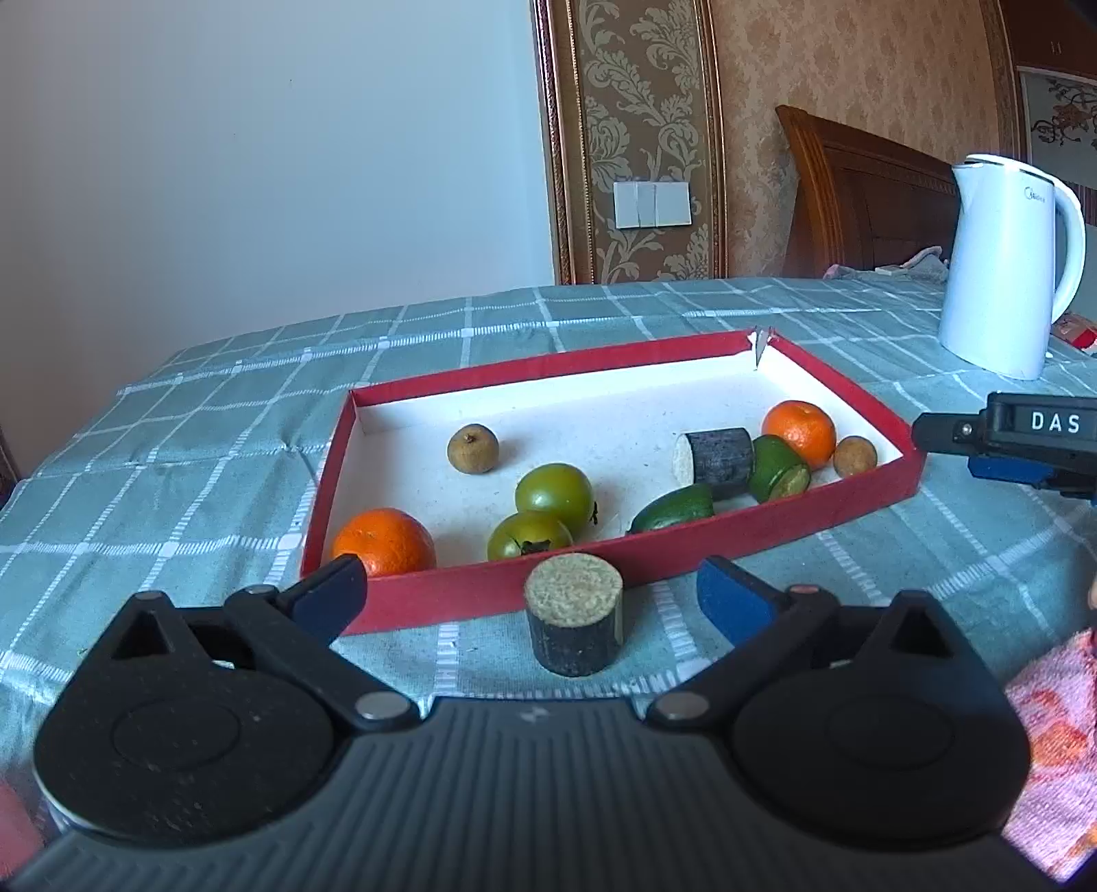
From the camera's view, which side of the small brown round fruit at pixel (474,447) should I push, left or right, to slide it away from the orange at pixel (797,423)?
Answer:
Right.
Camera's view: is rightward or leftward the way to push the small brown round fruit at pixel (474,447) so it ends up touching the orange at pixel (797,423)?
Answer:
Rightward.
